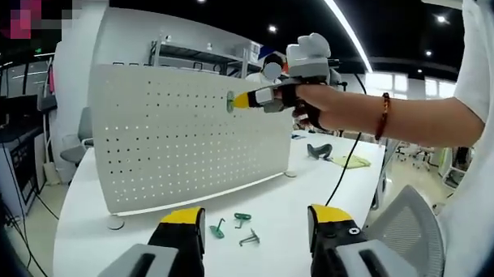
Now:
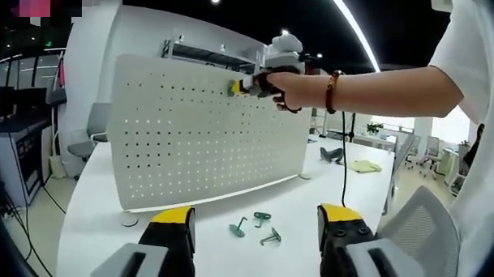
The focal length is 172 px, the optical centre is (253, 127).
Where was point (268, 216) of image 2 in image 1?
[249, 217]
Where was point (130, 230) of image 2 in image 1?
[117, 233]
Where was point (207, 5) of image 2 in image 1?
[193, 3]
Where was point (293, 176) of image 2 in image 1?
[278, 174]
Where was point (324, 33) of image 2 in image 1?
[312, 29]
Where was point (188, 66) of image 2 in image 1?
[163, 70]
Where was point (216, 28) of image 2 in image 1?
[204, 27]
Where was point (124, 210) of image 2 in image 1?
[111, 213]
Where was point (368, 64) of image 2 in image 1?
[358, 58]
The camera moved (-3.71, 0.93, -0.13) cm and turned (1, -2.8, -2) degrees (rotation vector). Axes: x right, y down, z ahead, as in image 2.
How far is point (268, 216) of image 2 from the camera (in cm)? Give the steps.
In image 1: (249, 217)
Lens distortion: too large to triangulate
Depth: about 39.8 cm
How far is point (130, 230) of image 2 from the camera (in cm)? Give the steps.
In image 1: (117, 233)
Lens distortion: too large to triangulate
Depth: about 25.2 cm
